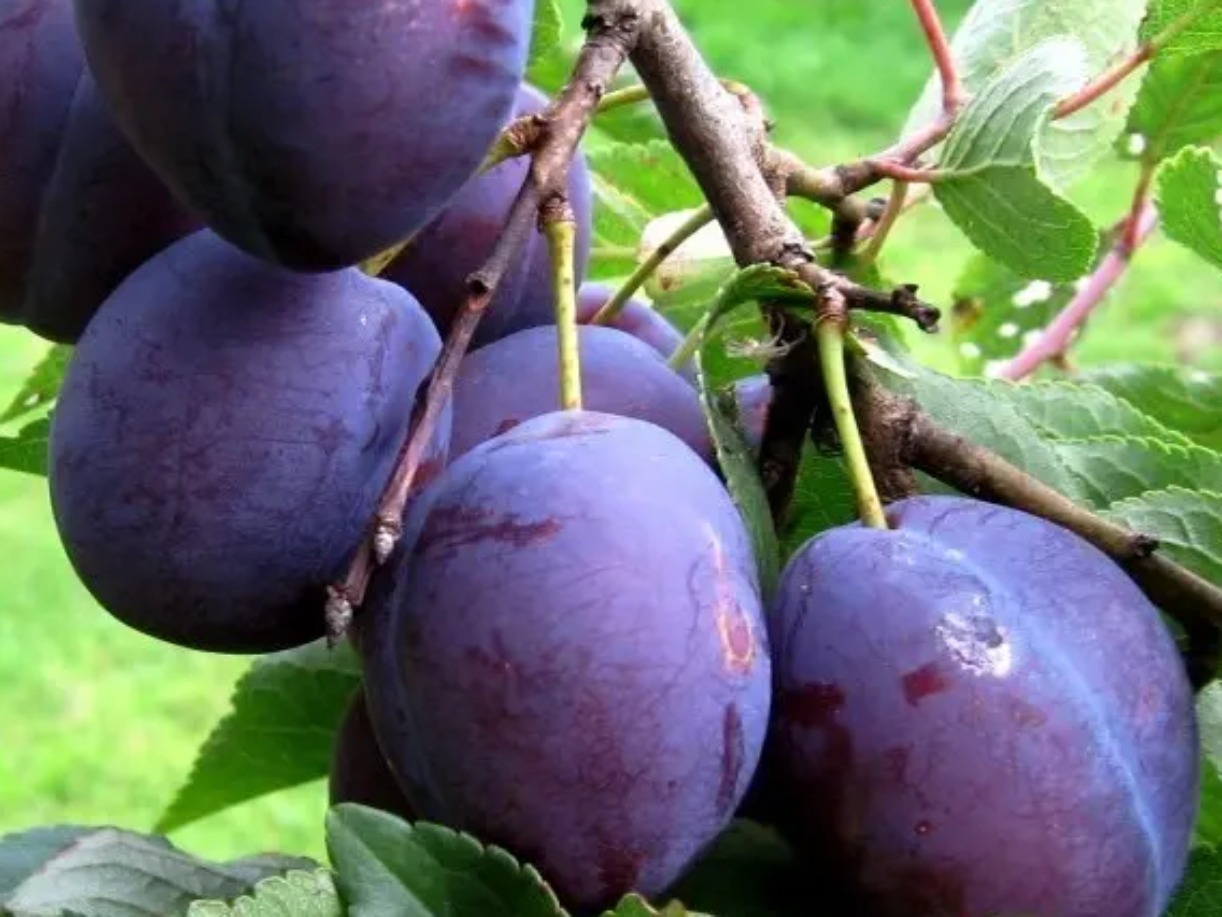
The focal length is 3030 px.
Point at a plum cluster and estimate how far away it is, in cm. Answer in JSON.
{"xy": [538, 528], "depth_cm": 24.7}
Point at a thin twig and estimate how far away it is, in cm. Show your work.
Pixel: (478, 302)
Endpoints: (332, 638), (618, 16)
Size in the image = √((618 − 332)² + (638 − 16)²) = 685 px
True size ≈ 5.9 cm
Depth = focal length × true size ÷ size in the image = 3030 × 5.9 ÷ 685 = 26.1 cm
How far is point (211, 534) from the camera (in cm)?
26.4
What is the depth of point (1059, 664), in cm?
25.5
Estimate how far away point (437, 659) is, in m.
0.249
